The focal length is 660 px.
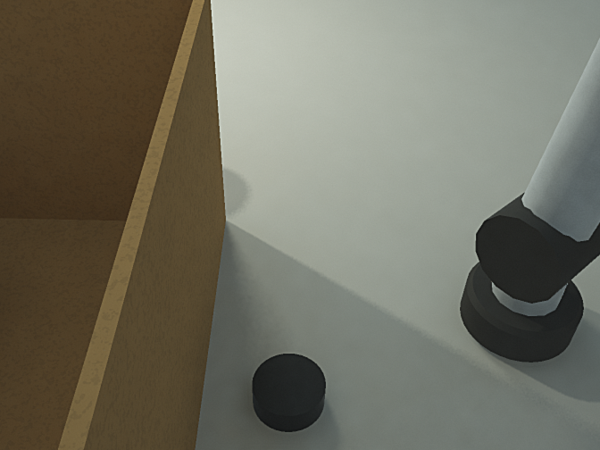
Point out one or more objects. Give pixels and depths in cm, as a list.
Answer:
- cap (288, 392): 44.9 cm

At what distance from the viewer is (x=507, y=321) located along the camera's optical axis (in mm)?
480

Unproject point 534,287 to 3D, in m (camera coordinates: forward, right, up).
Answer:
(0.445, 0.158, -0.042)

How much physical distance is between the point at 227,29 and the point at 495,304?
22.29 inches

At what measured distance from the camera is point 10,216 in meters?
0.60

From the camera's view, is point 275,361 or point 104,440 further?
point 275,361

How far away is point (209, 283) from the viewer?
495mm

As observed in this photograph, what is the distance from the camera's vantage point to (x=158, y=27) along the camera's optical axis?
47.3 centimetres

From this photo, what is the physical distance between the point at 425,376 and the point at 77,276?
290mm

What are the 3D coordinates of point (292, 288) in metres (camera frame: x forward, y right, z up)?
(0.546, -0.006, -0.053)

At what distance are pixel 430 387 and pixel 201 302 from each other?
17.6 centimetres

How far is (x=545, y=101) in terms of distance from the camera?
0.77 meters

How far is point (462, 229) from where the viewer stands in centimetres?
60.5

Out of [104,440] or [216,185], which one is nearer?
[104,440]

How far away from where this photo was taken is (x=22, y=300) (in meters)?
0.53

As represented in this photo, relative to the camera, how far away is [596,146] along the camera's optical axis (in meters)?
0.38

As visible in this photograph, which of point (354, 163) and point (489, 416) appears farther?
point (354, 163)

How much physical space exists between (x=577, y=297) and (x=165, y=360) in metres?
0.32
